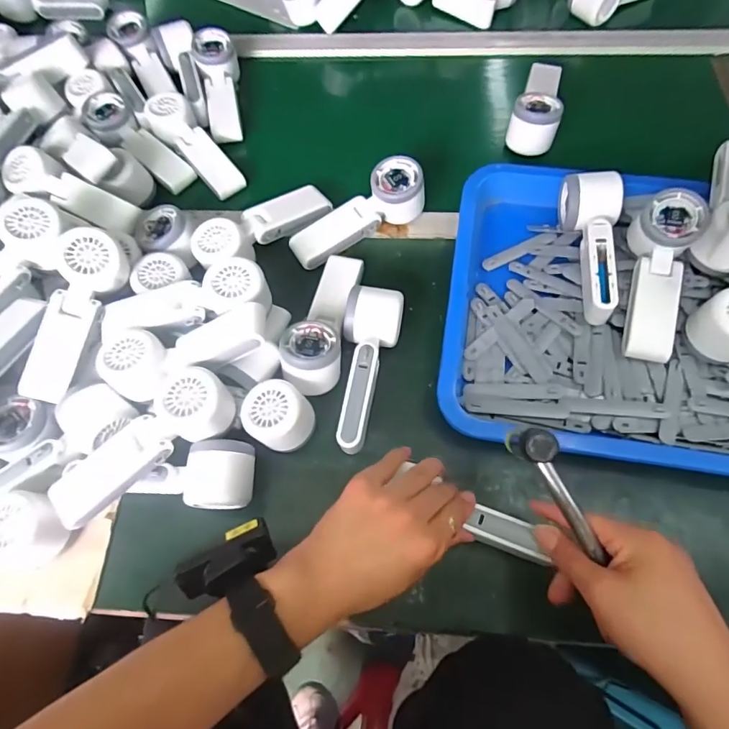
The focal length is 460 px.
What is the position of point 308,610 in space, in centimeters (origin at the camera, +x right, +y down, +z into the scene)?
(-3.7, 16.4, 30.9)

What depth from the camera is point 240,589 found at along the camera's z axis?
1.037 ft

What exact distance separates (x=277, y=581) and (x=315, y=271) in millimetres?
335

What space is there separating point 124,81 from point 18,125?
0.156m

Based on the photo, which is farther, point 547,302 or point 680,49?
point 680,49

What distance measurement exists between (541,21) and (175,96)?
624 mm

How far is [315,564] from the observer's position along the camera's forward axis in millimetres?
320

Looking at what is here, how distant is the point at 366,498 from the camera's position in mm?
327

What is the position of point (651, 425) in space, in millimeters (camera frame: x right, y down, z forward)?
(264, 56, 426)

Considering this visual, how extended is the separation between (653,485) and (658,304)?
0.172 m

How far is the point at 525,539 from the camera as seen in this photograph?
37.3 cm

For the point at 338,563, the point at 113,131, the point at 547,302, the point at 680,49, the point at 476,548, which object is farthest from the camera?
the point at 680,49

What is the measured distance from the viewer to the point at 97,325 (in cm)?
46.1

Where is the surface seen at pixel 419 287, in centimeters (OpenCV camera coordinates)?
(6.3, -8.7, 53.0)

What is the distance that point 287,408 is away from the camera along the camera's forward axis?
0.417 meters

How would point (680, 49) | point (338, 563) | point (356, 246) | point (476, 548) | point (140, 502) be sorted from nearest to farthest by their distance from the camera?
1. point (338, 563)
2. point (476, 548)
3. point (140, 502)
4. point (356, 246)
5. point (680, 49)

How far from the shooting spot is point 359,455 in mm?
459

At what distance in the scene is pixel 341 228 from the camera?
53.0 centimetres

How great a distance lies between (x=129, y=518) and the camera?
448 mm

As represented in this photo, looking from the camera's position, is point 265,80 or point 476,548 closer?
point 476,548

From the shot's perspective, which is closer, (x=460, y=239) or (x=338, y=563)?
(x=338, y=563)

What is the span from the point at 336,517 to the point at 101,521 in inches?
10.22

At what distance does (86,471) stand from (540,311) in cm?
46.2
